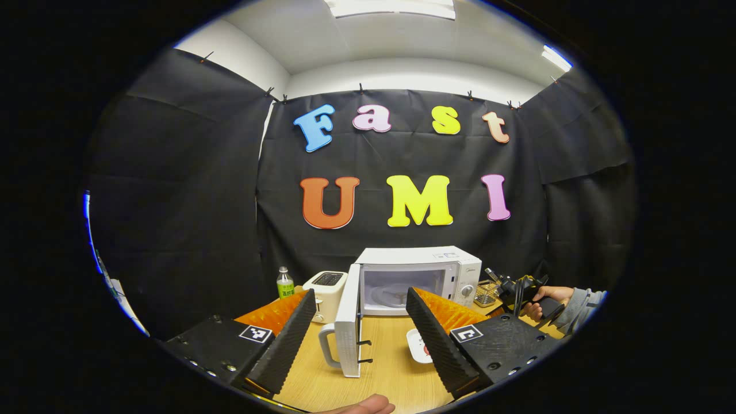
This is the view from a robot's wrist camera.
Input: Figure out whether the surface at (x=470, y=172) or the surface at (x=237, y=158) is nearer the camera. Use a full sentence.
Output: Looking at the surface at (x=237, y=158) and the surface at (x=470, y=172), what sits nearer the lens is the surface at (x=237, y=158).
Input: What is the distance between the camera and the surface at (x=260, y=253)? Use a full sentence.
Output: In camera coordinates, the surface at (x=260, y=253) has a depth of 851 millimeters.
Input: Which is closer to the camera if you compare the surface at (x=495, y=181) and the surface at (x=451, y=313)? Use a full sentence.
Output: Out of the surface at (x=495, y=181) and the surface at (x=451, y=313), closest to the camera is the surface at (x=451, y=313).
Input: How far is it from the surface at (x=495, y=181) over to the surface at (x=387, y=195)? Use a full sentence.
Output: The distance of the surface at (x=495, y=181) from the surface at (x=387, y=195) is about 634 millimeters.
